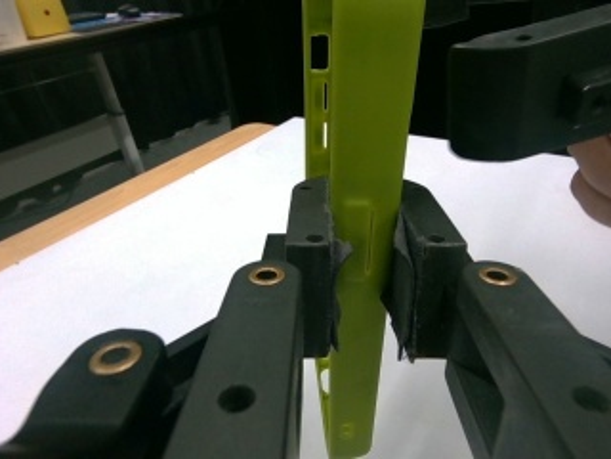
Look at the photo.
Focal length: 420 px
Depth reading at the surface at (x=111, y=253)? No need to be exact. 37 cm.
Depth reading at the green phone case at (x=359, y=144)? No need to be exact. 9 cm.
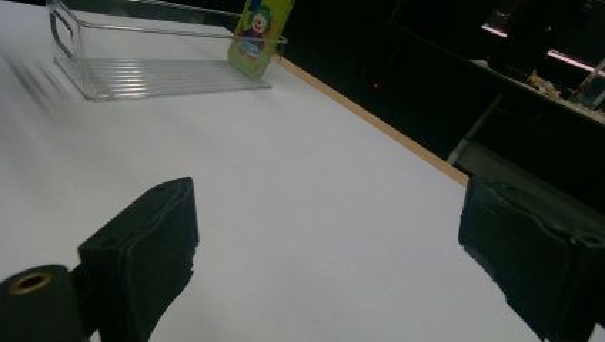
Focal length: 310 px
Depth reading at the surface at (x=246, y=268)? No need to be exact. 21 cm.
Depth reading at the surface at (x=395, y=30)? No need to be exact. 111 cm.
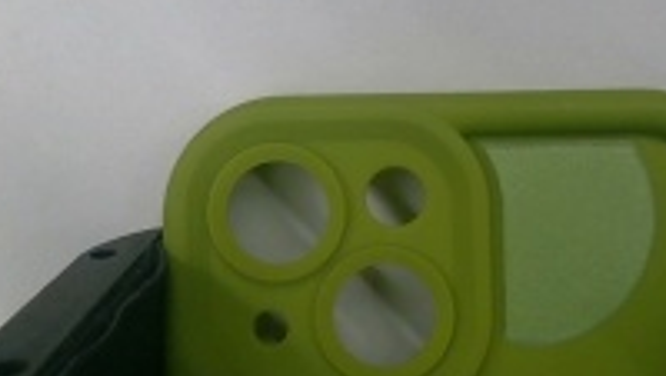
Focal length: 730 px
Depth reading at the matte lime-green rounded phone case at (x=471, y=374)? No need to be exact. 8 cm.
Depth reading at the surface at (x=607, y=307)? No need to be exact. 8 cm.
